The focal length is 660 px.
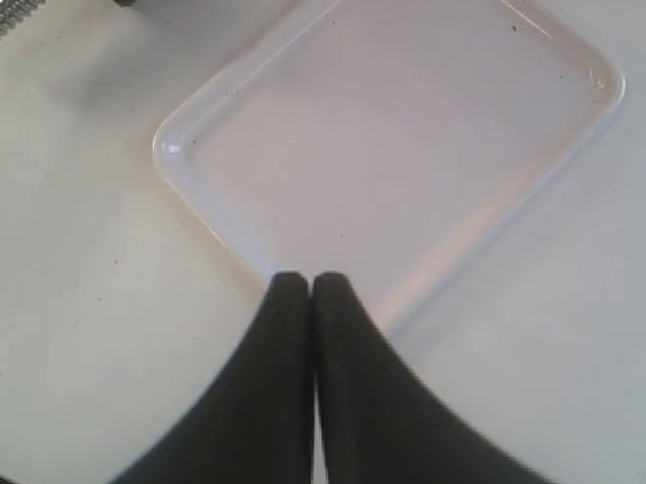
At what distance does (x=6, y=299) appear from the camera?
42.6 cm

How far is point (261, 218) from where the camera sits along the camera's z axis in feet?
1.430

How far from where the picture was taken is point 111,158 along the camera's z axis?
453 mm

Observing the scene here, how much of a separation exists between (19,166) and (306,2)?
9.34 inches

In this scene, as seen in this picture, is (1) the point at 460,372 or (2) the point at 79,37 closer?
(1) the point at 460,372

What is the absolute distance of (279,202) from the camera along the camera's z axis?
43.9 cm

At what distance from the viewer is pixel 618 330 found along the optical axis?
41.4cm

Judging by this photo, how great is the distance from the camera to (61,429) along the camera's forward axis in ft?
1.321

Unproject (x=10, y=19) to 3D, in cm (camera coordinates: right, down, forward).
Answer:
(-20.1, -14.2, 41.3)

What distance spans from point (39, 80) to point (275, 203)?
0.656 feet

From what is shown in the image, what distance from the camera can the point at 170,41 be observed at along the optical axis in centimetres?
48.0

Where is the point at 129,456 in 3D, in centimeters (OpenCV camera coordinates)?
(-11.3, 12.4, 39.9)

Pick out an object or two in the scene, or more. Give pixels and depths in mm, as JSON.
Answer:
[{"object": "tray", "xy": [408, 92], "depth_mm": 462}]

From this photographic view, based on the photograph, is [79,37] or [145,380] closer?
[145,380]

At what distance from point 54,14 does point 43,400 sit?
0.283 m

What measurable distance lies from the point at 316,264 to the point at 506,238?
0.121 meters

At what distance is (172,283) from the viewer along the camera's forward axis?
42.6 cm
